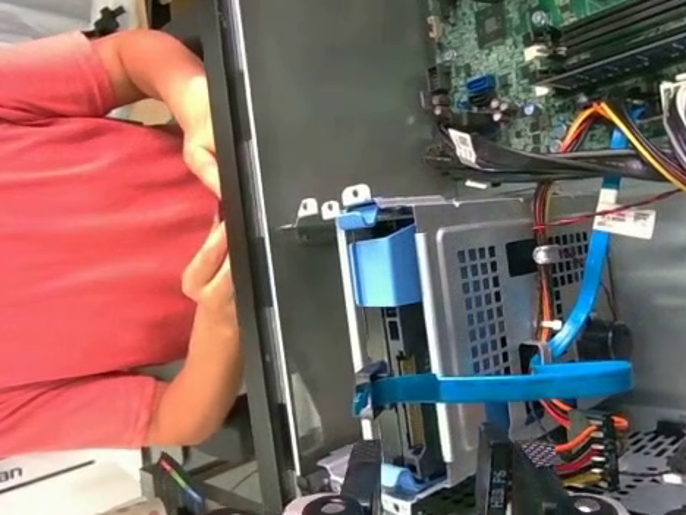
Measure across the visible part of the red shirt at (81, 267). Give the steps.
Actual span ≈ 50.6 cm
Endpoints: (81, 35), (81, 446)
Span in pixels = 446 - 35 = 411 px
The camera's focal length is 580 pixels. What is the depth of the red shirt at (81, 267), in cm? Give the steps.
Depth = focal length × actual span / span in pixels = 580 × 50.6 / 411 = 71.4 cm
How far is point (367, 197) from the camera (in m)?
0.22
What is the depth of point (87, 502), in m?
2.21
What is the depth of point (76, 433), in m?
0.69
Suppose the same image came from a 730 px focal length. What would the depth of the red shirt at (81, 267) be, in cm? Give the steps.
Depth = focal length × actual span / span in pixels = 730 × 50.6 / 411 = 89.9 cm
